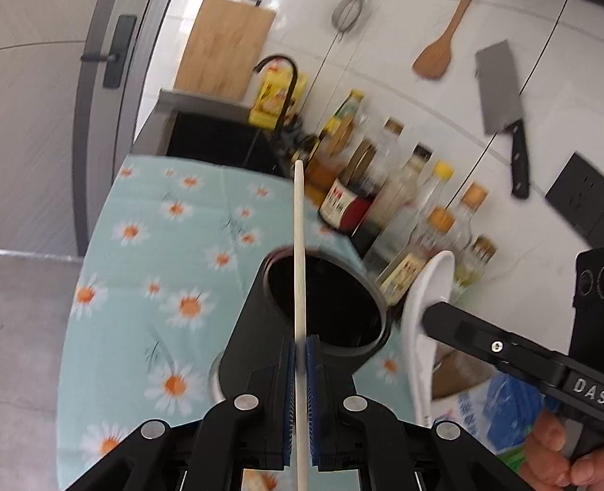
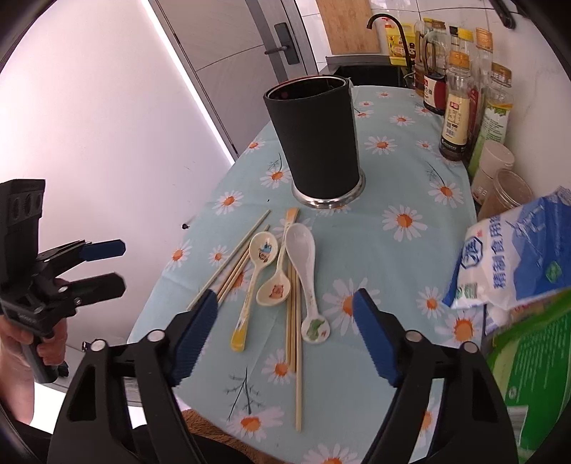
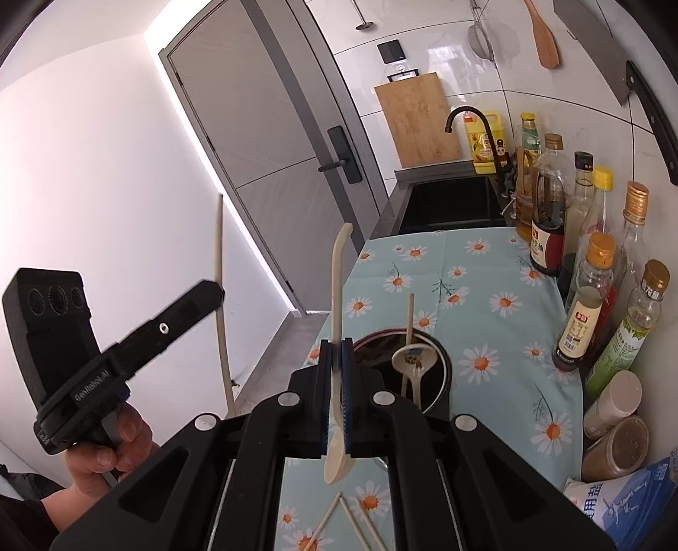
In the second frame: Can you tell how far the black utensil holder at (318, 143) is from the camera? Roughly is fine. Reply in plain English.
The distance between the camera and the black utensil holder at (318, 143) comes out to 0.23 meters.
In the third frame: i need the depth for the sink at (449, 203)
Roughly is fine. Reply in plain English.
The camera depth at the sink at (449, 203) is 0.95 meters.
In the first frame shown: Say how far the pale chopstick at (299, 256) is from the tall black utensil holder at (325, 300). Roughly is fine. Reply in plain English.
In the real scene, the pale chopstick at (299, 256) and the tall black utensil holder at (325, 300) are separated by 0.13 meters, point to point.
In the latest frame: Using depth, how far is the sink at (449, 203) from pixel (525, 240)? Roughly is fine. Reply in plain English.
The 3D distance between the sink at (449, 203) and pixel (525, 240) comes to 0.50 meters.
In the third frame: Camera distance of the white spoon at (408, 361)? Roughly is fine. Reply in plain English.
The white spoon at (408, 361) appears at a camera distance of 0.23 meters.
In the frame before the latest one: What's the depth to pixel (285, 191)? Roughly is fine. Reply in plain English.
The z-distance from the camera to pixel (285, 191) is 0.36 meters.
